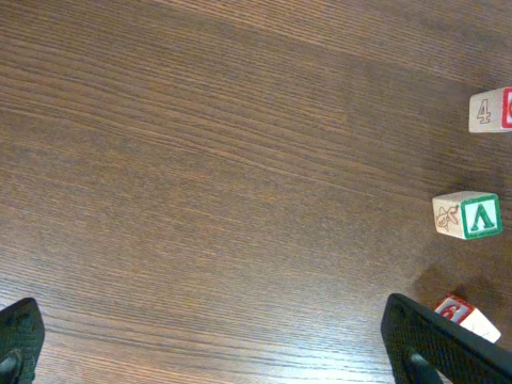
Question: With 0.08 m more along my pointing direction, would I still be short of the block @ x=507, y=108? Return JSON.
Answer: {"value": true}

Question: Could you tell me how far to the left or right the block @ x=507, y=108 is from the fingers? [m] Return JSON. Use signs: + is left.
Answer: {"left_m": -0.212}

